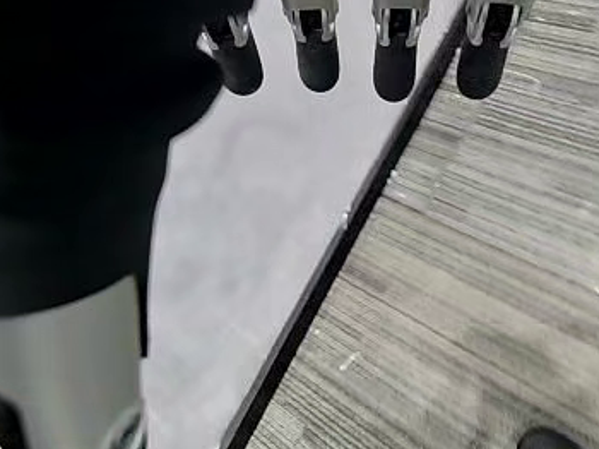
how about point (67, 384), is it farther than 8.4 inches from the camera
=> Nope
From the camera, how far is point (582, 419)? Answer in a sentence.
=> Point (582, 419) appears at a camera distance of 22.9 inches.
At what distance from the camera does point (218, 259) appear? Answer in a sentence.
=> The camera sees point (218, 259) at a depth of 22.9 inches.
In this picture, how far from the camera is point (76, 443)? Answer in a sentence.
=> The depth of point (76, 443) is 4.4 inches.
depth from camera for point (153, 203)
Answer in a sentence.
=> The distance from the camera to point (153, 203) is 4.0 inches.
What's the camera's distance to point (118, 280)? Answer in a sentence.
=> The range from the camera to point (118, 280) is 3.9 inches.
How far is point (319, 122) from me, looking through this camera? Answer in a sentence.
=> Along the camera's viewing axis, point (319, 122) is 23.6 inches out.
